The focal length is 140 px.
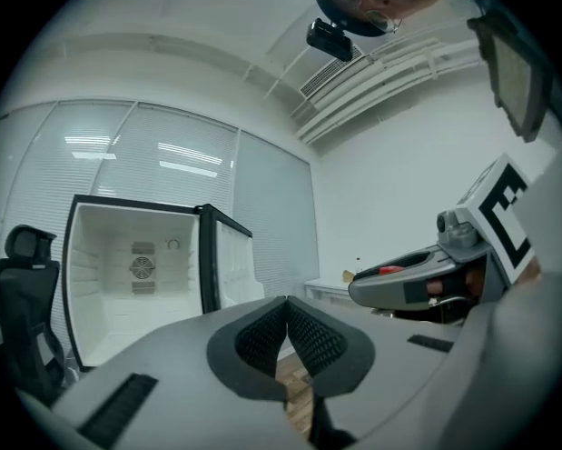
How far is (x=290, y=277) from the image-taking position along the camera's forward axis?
1.33 meters

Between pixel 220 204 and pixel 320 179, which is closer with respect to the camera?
pixel 220 204

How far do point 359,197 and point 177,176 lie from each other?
6.078 ft

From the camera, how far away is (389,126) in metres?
1.21

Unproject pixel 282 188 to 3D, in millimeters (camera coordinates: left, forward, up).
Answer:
(-20, 1498, 407)

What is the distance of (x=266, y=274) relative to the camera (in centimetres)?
117.9

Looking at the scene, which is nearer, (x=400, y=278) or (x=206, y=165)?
(x=400, y=278)

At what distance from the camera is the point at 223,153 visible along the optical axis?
1.14 metres

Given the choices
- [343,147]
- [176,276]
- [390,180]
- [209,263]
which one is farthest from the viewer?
[343,147]

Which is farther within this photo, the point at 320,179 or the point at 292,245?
the point at 320,179

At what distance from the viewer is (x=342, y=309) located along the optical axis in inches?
3.04

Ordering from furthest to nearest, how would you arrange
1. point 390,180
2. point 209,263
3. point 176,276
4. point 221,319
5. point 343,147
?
point 343,147
point 390,180
point 176,276
point 209,263
point 221,319

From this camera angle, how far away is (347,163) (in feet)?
5.51

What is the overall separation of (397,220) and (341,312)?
160.6 centimetres

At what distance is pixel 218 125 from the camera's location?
1136 millimetres

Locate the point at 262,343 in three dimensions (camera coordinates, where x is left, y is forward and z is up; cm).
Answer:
(1.2, 6.9, -7.3)

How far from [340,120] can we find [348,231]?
1467mm

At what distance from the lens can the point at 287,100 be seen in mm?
1826

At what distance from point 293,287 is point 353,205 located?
47.40 inches

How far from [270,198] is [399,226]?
54.34 inches

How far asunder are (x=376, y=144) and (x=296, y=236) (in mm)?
1550

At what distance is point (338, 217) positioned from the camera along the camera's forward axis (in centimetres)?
170.9

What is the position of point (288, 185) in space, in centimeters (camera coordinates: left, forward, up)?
(-8.4, 156.6, 47.0)
